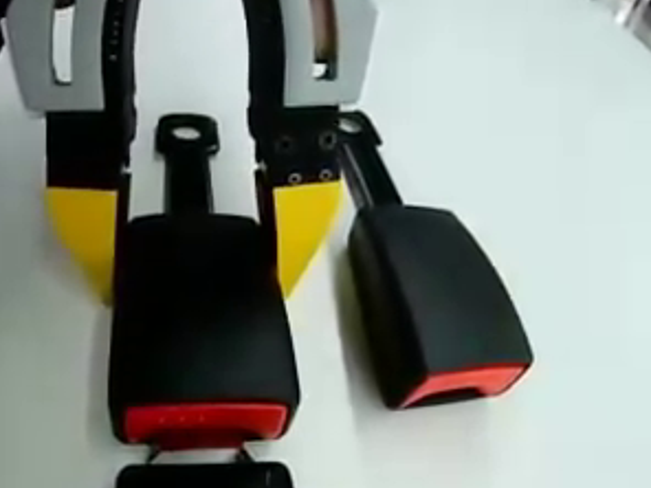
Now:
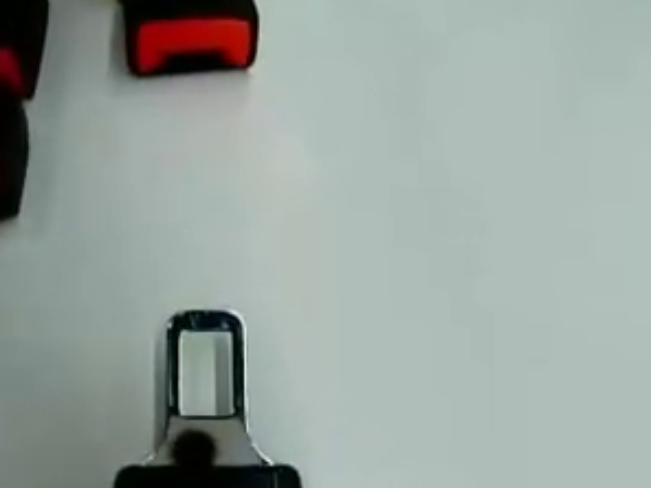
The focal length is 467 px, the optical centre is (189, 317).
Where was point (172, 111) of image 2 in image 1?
[420, 449]
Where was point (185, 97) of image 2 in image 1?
[430, 429]
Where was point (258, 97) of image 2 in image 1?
[491, 421]
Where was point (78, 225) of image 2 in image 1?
out of view
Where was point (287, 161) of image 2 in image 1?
out of view
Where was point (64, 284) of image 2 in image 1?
out of view
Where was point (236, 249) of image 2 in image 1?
out of view
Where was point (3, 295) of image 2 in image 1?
out of view
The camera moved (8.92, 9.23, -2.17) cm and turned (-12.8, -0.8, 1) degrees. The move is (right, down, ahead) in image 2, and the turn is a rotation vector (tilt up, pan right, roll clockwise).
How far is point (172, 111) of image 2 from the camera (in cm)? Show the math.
Match in image 1: (420, 449)
Lens distortion: too large to triangulate
Estimated depth ≈ 17.0 cm
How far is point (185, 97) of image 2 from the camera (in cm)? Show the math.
Match in image 1: (430, 429)
Lens distortion: too large to triangulate
Estimated depth ≈ 17.2 cm
